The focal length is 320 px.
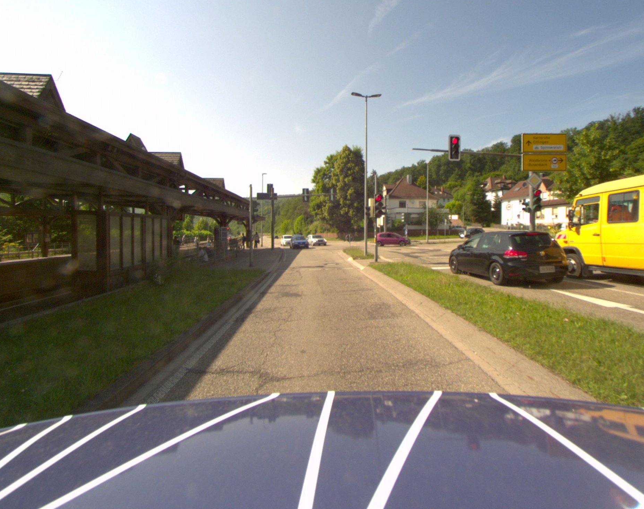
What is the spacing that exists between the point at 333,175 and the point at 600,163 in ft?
130

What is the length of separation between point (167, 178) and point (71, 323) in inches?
402

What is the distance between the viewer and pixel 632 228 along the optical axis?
23.5 ft

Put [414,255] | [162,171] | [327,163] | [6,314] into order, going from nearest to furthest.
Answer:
1. [6,314]
2. [162,171]
3. [414,255]
4. [327,163]

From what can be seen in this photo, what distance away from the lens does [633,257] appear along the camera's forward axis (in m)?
7.21

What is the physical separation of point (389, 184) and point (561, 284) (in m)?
59.3

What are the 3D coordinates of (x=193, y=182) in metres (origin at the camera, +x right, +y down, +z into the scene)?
(-8.02, -4.56, 19.84)

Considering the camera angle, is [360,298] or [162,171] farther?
[162,171]

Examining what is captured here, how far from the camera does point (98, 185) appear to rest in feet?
24.2

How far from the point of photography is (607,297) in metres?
7.02

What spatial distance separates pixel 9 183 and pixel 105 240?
2.35 meters

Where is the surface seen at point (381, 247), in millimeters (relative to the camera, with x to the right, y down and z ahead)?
(5851, -698, 30338)

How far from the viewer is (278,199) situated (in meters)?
31.4

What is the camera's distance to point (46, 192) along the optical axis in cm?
781

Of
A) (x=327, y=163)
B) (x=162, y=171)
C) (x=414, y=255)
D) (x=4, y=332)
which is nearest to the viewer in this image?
(x=4, y=332)

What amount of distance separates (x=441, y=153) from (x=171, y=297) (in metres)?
14.4

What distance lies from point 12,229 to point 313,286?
33.6 m

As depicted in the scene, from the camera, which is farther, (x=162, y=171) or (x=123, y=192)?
(x=162, y=171)

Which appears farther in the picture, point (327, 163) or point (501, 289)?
point (327, 163)

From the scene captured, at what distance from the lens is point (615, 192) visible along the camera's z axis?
25.1 ft

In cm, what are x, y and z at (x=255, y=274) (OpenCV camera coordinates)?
(-248, 72, 1208)

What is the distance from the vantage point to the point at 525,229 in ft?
194

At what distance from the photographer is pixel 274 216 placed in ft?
103
